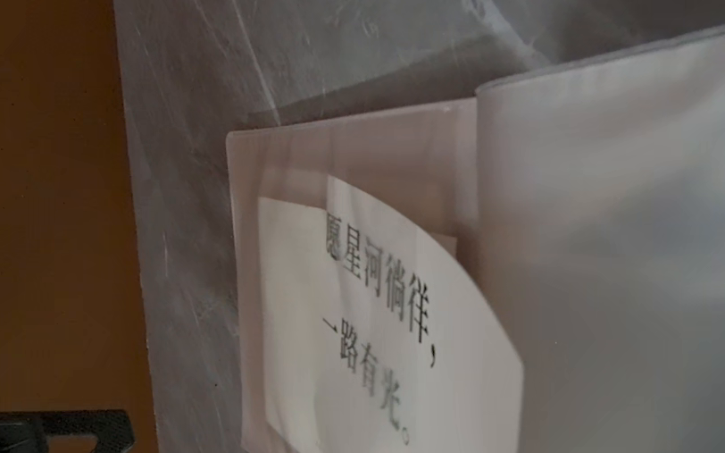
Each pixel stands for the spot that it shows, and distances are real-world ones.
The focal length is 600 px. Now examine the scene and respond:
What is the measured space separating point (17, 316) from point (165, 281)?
0.539ft

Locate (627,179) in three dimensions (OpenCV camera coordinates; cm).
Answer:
(4.2, -0.7, 9.0)

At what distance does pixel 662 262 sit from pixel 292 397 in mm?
183

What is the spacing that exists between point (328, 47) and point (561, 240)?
150 millimetres

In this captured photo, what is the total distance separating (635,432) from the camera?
9.1 centimetres

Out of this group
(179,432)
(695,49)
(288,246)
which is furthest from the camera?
(179,432)

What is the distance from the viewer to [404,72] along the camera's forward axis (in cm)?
18.8

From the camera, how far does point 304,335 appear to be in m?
0.227

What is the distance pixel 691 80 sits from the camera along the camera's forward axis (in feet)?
0.262

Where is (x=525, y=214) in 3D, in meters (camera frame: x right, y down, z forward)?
(0.031, -0.002, 0.110)

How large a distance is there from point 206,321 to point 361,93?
0.244 metres

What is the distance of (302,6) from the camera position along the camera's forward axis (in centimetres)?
24.9

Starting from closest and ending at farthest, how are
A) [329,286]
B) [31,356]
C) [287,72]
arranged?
[329,286] < [287,72] < [31,356]

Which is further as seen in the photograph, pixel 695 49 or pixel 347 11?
pixel 347 11

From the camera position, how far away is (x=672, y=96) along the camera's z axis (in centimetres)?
8.2

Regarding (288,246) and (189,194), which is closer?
(288,246)

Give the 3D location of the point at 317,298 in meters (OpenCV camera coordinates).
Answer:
(-0.014, 0.023, 0.211)

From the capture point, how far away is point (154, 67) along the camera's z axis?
0.466 meters

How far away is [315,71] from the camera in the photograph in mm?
243

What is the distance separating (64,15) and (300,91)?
1.354 feet

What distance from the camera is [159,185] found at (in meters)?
0.488

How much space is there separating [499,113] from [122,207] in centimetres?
55.1

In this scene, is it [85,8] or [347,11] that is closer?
[347,11]
